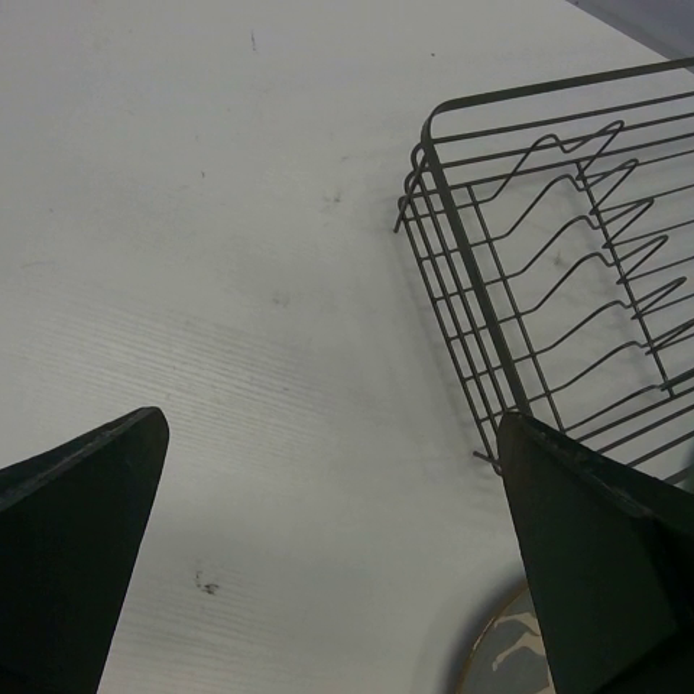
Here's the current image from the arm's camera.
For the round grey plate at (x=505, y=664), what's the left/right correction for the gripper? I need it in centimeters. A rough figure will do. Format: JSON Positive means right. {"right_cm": 11}
